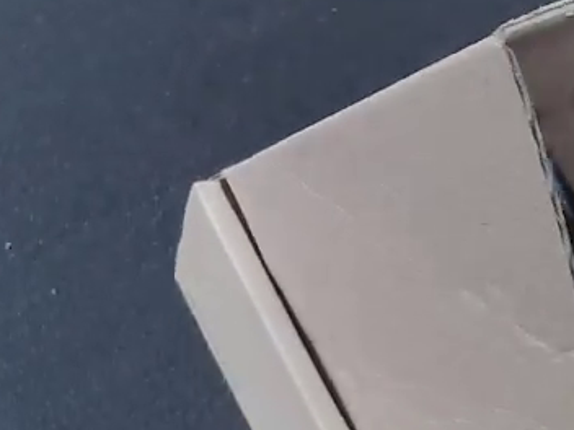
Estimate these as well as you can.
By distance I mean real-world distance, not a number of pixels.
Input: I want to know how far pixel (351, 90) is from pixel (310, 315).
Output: approximately 14.7 centimetres
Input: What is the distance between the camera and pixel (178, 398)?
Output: approximately 27.6 centimetres
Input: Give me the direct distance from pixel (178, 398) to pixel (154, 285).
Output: approximately 3.7 centimetres
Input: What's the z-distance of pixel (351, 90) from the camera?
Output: approximately 32.3 centimetres
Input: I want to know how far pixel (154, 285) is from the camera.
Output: approximately 28.6 centimetres
